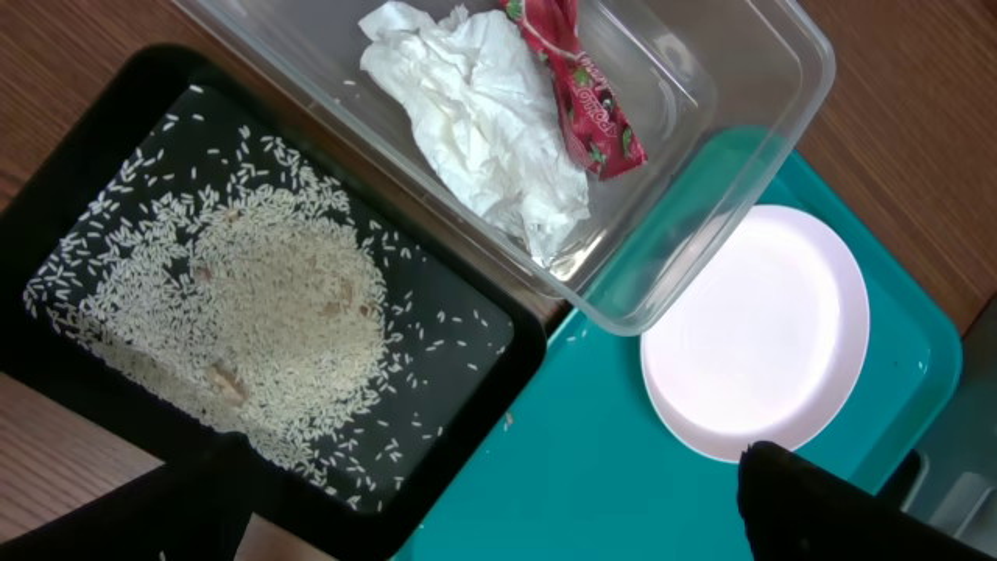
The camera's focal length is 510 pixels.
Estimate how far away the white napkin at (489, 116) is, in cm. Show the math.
Actual span ≈ 8.7 cm
Edges: (428, 159), (548, 75)
Span in the image = √((548 - 428)² + (159 - 75)²) = 146 px
Depth = focal length × actual span / span in the image = 510 × 8.7 / 146 = 30.4 cm
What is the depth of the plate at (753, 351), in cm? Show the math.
Actual span ≈ 18.6 cm
Edges: (682, 440), (848, 250)
Span in the image = √((848 - 682)² + (440 - 250)²) = 252 px
Depth = focal length × actual span / span in the image = 510 × 18.6 / 252 = 37.6 cm
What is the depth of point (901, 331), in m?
0.411
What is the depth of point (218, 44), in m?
0.290
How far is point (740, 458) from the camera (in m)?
0.374
